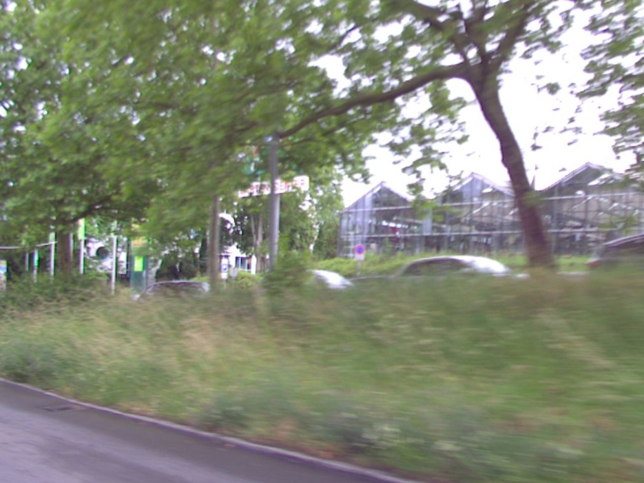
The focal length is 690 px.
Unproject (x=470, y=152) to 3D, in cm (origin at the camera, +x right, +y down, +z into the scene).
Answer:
(334, -195, 1527)

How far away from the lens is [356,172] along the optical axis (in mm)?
20546

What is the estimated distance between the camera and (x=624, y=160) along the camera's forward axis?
13.4 metres

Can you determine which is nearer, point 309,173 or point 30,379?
point 30,379

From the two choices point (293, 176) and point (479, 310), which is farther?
point (293, 176)

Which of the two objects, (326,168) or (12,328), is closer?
(12,328)

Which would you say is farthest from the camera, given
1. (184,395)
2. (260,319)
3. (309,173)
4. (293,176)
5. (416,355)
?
(293,176)

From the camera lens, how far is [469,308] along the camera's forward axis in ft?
31.8

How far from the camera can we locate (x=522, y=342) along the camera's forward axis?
8.22 metres

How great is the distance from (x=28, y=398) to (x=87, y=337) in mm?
2017

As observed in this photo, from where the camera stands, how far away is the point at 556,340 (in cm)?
787

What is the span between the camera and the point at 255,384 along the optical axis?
9.04 metres

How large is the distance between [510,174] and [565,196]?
20.8 m

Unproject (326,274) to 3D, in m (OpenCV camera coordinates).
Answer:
(0.11, 0.64, 13.69)

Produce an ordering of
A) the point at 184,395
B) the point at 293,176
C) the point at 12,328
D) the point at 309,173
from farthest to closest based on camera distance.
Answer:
the point at 293,176
the point at 309,173
the point at 12,328
the point at 184,395

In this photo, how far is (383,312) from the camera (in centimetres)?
1095

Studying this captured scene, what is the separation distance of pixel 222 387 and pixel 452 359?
3.24 m

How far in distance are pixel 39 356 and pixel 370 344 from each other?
7.43m

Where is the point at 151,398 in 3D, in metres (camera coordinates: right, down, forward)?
(-2.44, 2.23, 10.32)

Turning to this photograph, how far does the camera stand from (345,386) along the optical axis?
8.42 meters

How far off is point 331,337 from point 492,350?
3067 millimetres

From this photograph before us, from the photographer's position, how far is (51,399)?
12003 mm

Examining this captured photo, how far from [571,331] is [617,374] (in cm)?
106
